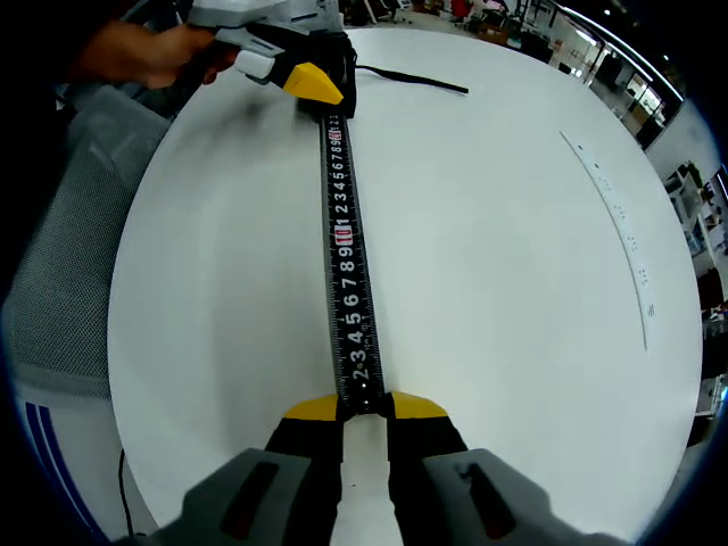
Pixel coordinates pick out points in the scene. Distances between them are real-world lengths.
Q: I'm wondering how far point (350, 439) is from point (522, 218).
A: around 19 cm
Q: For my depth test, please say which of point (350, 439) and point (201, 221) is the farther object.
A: point (201, 221)
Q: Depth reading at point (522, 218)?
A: around 15 cm
